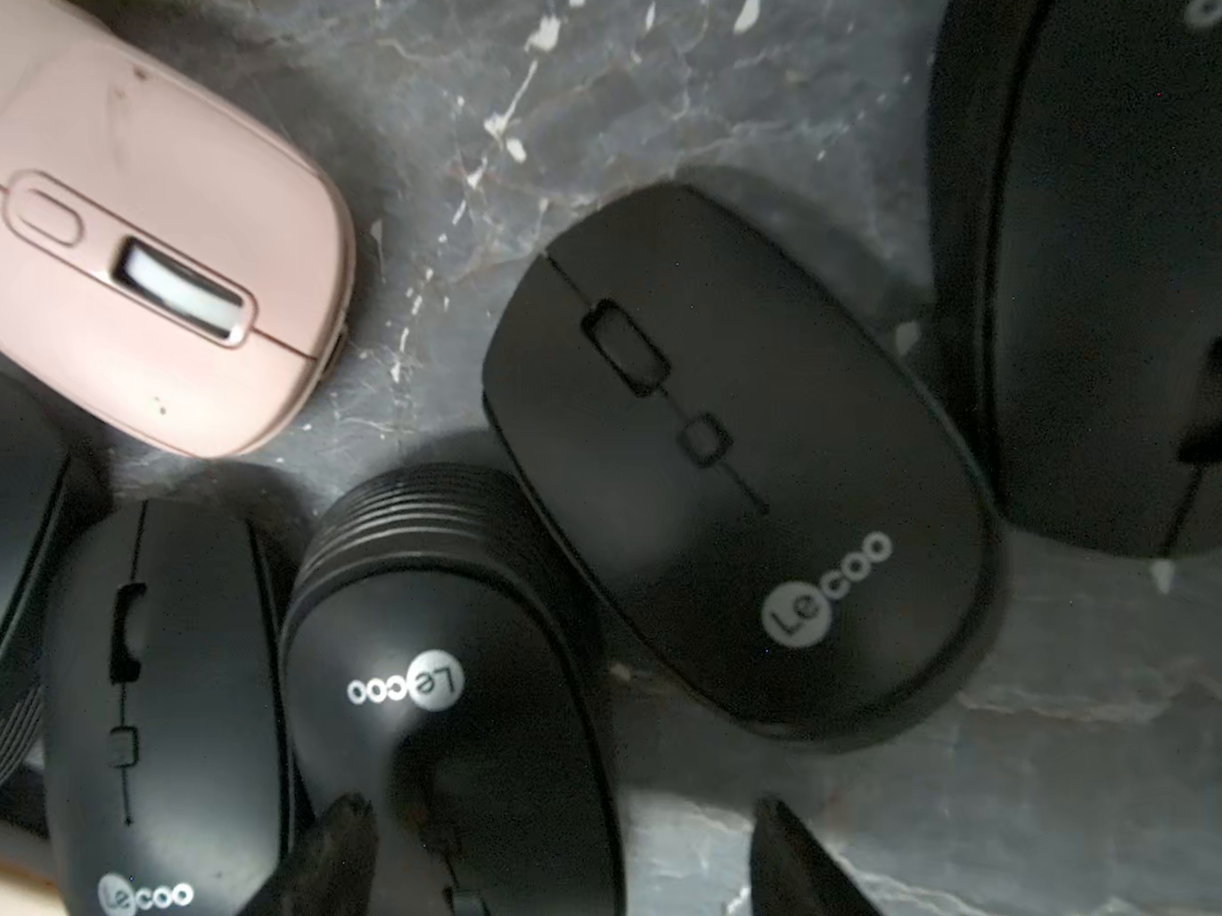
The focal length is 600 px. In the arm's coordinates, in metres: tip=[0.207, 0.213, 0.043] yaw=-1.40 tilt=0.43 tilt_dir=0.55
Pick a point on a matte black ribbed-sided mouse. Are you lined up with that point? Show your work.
Matte black ribbed-sided mouse: at (455, 715)
Going straight down, the gripper lands at: (580, 789)
Error right in the image ≈ -0.021 m
Error up in the image ≈ 0.014 m
Image right, in the arm's axes = (cos(yaw), sin(yaw)) = (cos(-1.40), sin(-1.40)) = (0.170, -0.985)
Image up, in the arm's axes = (-sin(yaw), cos(yaw)) = (0.985, 0.170)
Move = error right × image right + error up × image up = -0.021 × (0.170, -0.985) + 0.014 × (0.985, 0.170) = (0.010, 0.023) m
New position = tip + move = (0.207, 0.213) + (0.010, 0.023) = (0.217, 0.236) m
Length of the move = √(0.010² + 0.023²) = 0.025 m
Lined up (within 0.02 m)? 0.025 ≥ 0.02, so no
